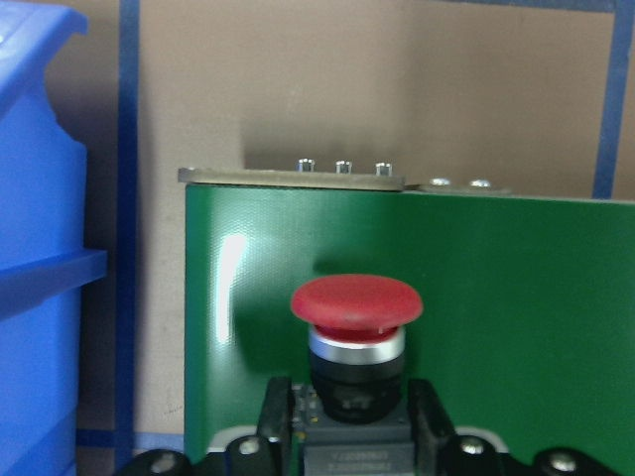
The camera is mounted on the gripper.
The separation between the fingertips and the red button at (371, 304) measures 4.5 centimeters.
